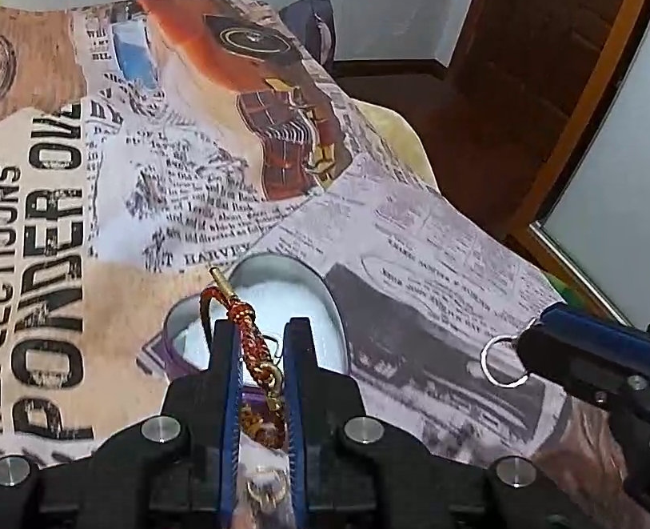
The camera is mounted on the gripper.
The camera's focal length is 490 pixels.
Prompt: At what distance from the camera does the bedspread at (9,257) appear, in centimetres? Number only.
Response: 26.3

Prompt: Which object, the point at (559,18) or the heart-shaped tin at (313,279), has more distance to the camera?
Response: point at (559,18)

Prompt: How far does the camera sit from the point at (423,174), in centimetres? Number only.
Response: 61.1

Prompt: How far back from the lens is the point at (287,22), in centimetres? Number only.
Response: 139.4

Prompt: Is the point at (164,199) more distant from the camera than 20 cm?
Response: yes

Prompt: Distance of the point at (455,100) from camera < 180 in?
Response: yes

